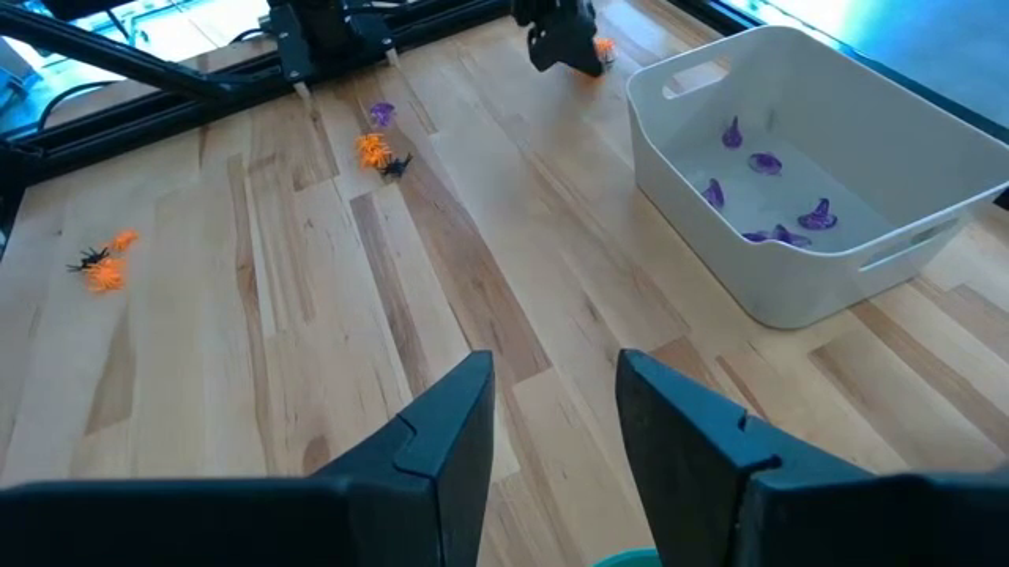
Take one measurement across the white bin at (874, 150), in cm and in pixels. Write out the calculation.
Real size ≈ 20.4 cm
Opposite edges: (701, 47), (918, 271)
Apparent size = √((918 − 701)² + (271 − 47)²) = 312 px
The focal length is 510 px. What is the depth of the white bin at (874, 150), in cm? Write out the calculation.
Depth = focal length × real size / apparent size = 510 × 20.4 / 312 = 33.3 cm
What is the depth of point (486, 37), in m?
0.586
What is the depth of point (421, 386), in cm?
32.6
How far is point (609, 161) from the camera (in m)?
0.427
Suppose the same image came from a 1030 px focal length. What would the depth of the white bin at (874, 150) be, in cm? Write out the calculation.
Depth = focal length × real size / apparent size = 1030 × 20.4 / 312 = 67.3 cm
